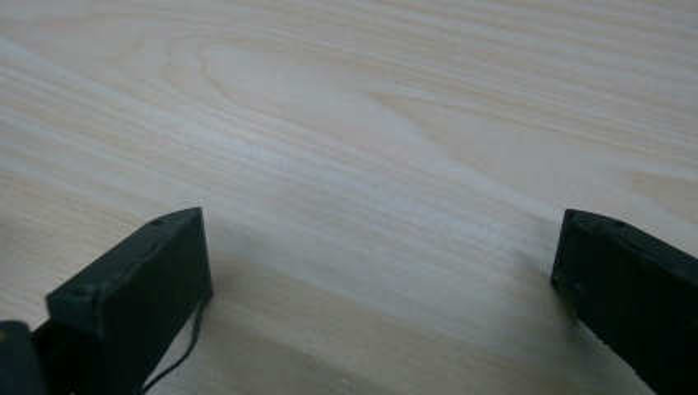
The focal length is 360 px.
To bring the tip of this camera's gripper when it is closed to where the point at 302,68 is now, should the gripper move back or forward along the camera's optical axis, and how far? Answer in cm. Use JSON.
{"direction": "forward", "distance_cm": 2.2}

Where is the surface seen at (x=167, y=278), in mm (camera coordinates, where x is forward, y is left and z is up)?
(65, 33, -15)

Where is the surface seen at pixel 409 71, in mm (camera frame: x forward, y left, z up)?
(133, -23, 47)

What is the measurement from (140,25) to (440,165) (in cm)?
13.3

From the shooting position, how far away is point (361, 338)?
9.1 cm

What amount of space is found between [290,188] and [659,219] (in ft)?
0.364

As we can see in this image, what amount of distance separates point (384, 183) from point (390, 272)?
28 mm

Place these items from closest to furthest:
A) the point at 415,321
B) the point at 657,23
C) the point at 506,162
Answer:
the point at 415,321
the point at 506,162
the point at 657,23

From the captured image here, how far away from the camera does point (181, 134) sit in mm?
121

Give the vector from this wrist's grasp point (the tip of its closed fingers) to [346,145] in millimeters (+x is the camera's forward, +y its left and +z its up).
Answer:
(6, 9, 24)

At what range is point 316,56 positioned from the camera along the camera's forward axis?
0.137 meters

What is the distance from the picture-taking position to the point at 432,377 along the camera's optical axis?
0.285 ft

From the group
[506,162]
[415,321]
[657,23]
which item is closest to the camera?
[415,321]

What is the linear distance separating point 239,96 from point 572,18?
13.7 cm

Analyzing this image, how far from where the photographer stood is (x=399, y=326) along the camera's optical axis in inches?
3.64

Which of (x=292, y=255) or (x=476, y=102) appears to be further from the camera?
(x=476, y=102)

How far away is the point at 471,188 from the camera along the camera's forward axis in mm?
111

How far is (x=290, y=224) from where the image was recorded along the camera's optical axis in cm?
10.6

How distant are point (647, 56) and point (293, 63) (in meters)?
0.135

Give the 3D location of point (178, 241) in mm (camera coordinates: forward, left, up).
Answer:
(69, 33, -9)

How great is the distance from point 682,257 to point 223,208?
0.107 metres

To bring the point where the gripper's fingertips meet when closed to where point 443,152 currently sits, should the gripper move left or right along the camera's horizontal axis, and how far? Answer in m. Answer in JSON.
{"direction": "right", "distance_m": 0.022}

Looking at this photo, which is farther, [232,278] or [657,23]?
[657,23]

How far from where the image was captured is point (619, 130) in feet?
0.395

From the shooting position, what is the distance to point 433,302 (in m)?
0.095

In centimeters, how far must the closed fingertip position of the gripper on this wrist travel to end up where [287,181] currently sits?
3.0
